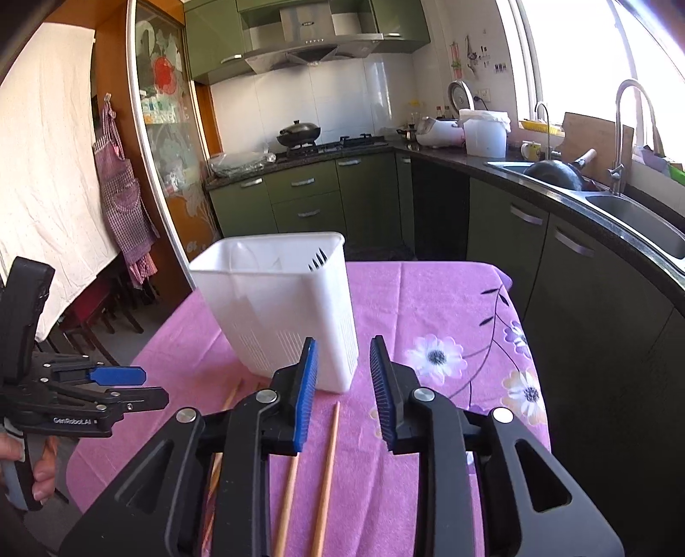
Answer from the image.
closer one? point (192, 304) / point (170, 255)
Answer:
point (192, 304)
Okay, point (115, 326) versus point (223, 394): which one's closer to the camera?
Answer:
point (223, 394)
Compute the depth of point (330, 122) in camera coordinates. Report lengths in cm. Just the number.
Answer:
187.8
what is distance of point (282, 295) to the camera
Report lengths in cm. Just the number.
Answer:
19.2
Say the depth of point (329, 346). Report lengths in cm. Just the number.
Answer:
21.7
